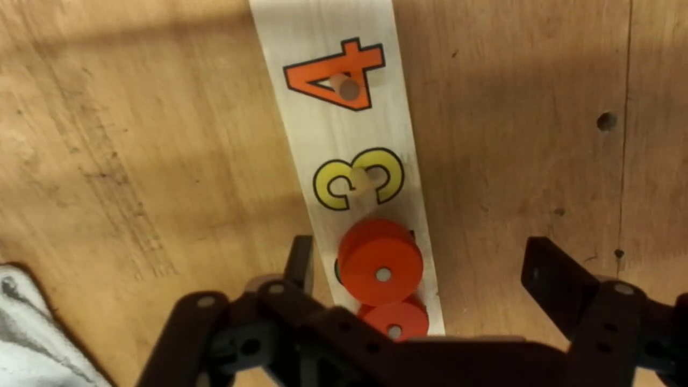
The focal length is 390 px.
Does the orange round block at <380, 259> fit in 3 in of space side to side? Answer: Yes
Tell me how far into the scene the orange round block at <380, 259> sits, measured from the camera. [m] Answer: It's 0.169 m away.
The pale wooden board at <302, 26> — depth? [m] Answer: Maybe 0.155 m.
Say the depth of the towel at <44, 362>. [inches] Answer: The camera is 7.8 in from the towel at <44, 362>.
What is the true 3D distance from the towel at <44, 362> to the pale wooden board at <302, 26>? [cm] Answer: About 20.6 cm.
